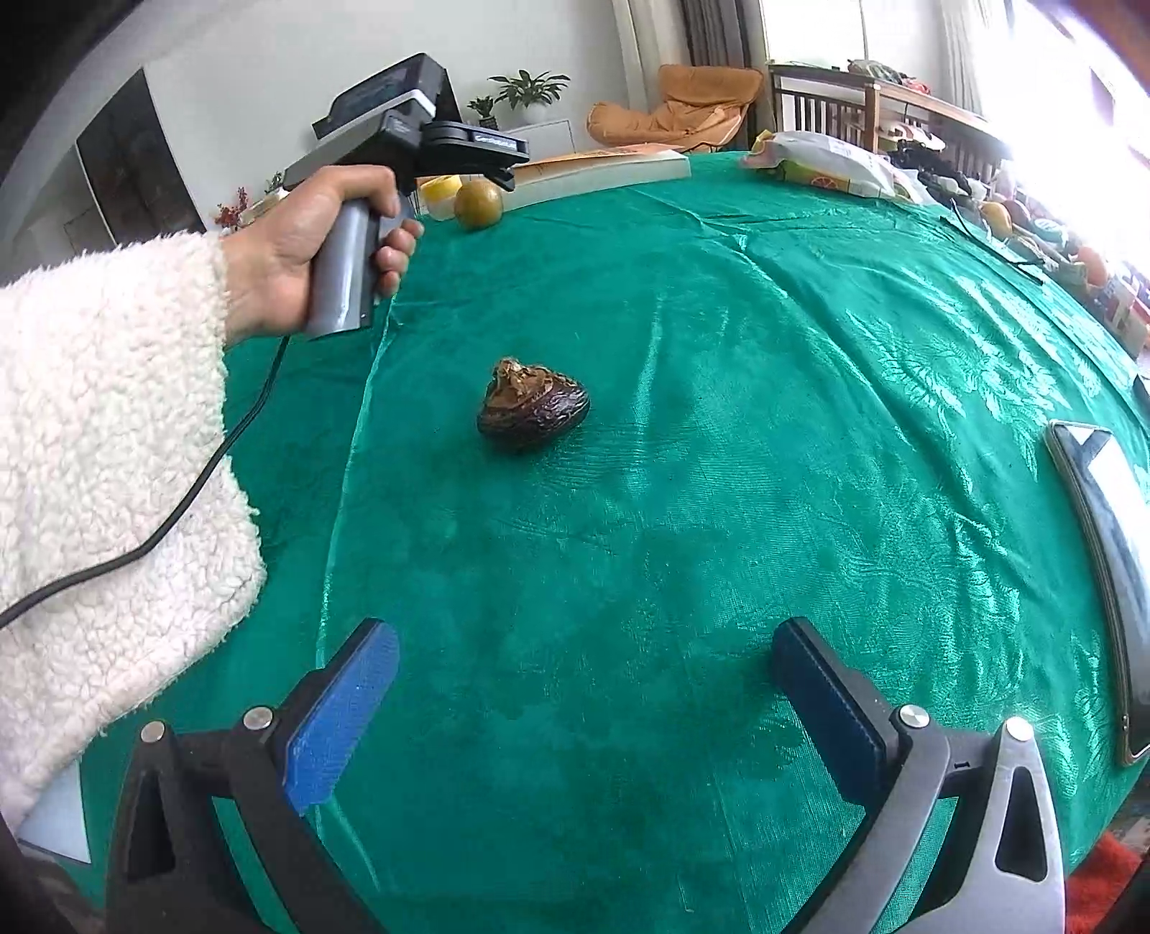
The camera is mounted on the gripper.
1. Not the length, the width: how wide is the dark wrinkled dried fruit (centimetres)?
about 3.6 cm
2. I'd like the distance from the camera to the green cloth. In centimetres, please.
about 16.3 cm
3. Depth to the dark wrinkled dried fruit, please. In centimetres, please.
about 14.8 cm
